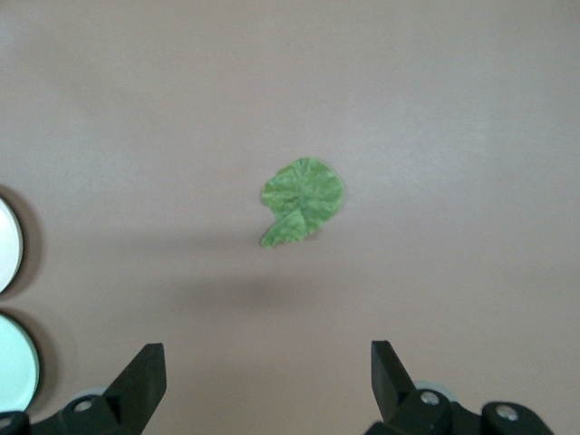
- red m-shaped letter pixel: not found
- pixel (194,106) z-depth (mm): 520
